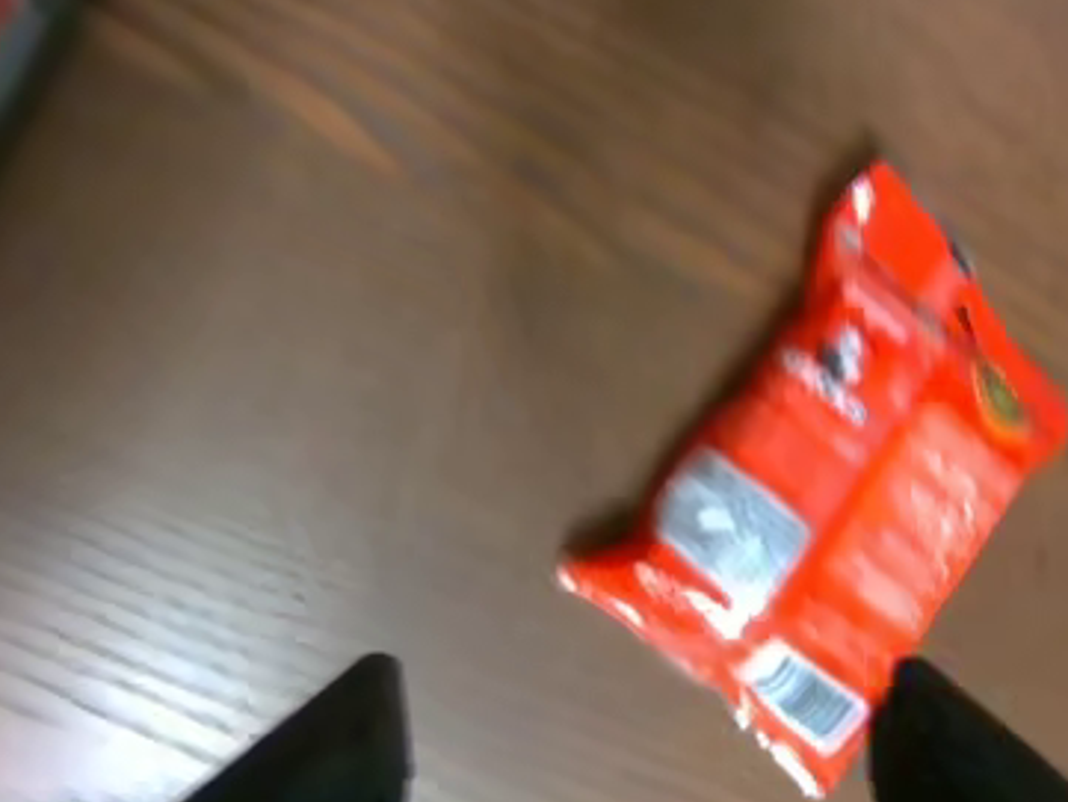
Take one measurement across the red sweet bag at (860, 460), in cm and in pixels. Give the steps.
Real size ≈ 15.9 cm
Endpoints: (695, 679), (984, 296)
Apparent size = √((984 - 695)² + (679 - 296)²) = 480 px
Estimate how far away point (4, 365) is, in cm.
26.3
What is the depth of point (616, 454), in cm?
30.5
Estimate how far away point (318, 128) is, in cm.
28.3
